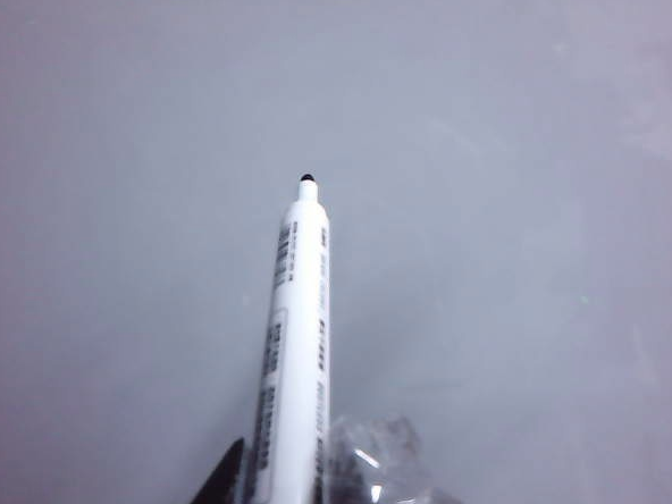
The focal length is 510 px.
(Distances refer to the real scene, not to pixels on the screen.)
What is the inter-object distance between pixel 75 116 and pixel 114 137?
0.03 meters

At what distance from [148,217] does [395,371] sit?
177mm

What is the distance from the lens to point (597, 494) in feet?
0.94

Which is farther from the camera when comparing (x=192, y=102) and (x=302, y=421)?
(x=192, y=102)

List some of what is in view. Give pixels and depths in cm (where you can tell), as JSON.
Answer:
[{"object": "whiteboard", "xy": [481, 206]}, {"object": "marker pen", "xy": [292, 353], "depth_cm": 10.2}]

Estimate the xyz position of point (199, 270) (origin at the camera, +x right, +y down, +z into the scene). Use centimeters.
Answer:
(-8.5, 1.2, 32.1)

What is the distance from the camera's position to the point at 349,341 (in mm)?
303

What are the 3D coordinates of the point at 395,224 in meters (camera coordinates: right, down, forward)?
(0.032, -0.015, 0.277)

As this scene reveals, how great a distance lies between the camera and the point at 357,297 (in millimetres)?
293

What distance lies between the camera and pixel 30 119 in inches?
13.26

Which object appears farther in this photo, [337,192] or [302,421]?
[337,192]

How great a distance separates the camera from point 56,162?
1.095 feet

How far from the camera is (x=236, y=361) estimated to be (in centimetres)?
33.6

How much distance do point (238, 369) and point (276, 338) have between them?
0.24m

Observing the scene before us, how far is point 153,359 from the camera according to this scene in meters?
0.35

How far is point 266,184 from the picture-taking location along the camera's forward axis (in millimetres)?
297

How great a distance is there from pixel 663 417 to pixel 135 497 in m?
0.33
